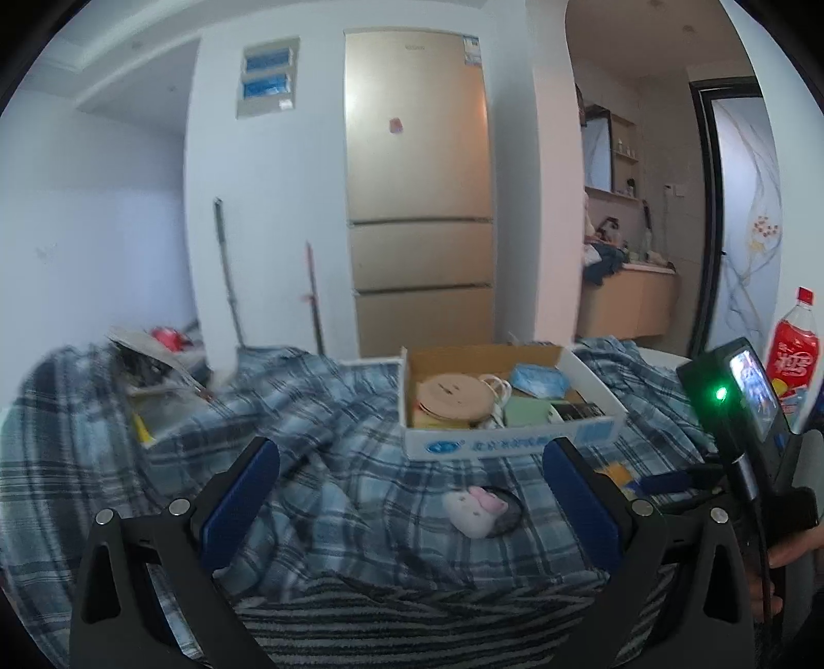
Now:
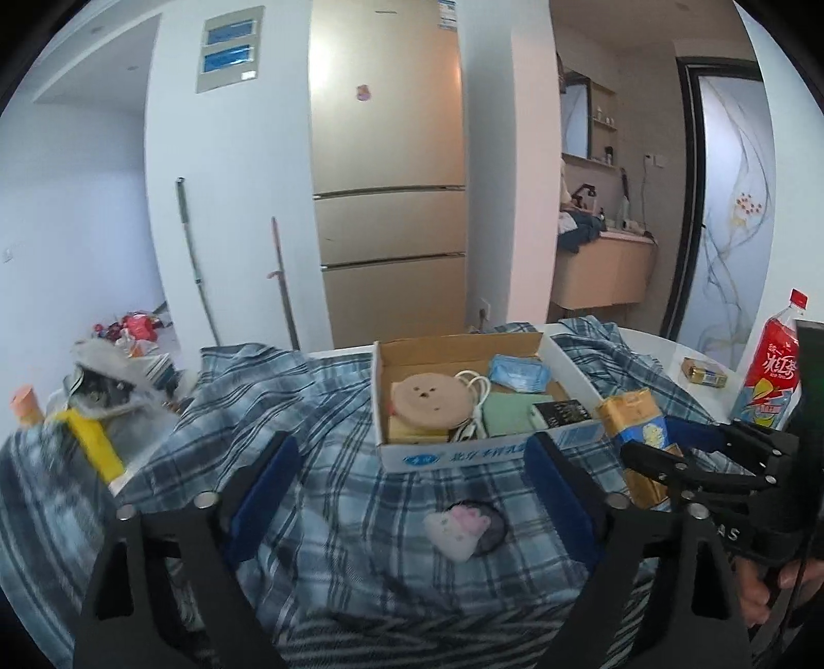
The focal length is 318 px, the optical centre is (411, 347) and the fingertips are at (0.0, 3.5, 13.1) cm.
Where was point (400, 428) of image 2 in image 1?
[425, 419]
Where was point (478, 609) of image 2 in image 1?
[492, 584]
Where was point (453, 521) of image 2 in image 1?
[472, 498]
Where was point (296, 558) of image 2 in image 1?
[313, 528]
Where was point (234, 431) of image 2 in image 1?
[264, 418]
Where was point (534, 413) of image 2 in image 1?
[552, 412]
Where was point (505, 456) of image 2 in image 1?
[524, 449]
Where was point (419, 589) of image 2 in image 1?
[433, 563]
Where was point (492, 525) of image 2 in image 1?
[509, 509]
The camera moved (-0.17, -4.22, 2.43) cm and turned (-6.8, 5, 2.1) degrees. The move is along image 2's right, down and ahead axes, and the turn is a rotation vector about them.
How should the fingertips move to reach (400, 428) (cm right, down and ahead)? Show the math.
Same point in image 1: (425, 419)
Lens distortion: small
Without the rotation = (425, 419) rotated by (6.8, -5, -2.1) degrees = (399, 380)
Parallax in y = 380 - 428 = -48 px
Pixels from centre = 380 - 347 = 33 px
Depth = (focal length × move down - pixels from centre × move ahead) / parallax = (318 × (-4.22) - 33 × 2.43) / (-48) = (-1341.96 - 80.19) / (-48) = -1422.15 / (-48) = 29.6 cm
Right of the camera ≈ -1.0 cm
Down from the camera ≈ 7.8 cm
Offset = (right, down, depth) - fingertips = (-1.0, 7.8, 29.6) - (0.0, 3.5, 13.1) = (-1.0, 4.3, 16.5) cm
Between the fingers? no
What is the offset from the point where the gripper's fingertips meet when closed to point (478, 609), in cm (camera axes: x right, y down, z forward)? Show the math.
Same point in image 1: (492, 584)
Lens distortion: too large to triangulate
Depth by eye ≈ 15.0 cm
Right of the camera ≈ 4.3 cm
Down from the camera ≈ 17.1 cm
Offset = (right, down, depth) - fingertips = (4.3, 17.1, 15.0) - (0.0, 3.5, 13.1) = (4.3, 13.6, 1.9) cm
Between the fingers? no
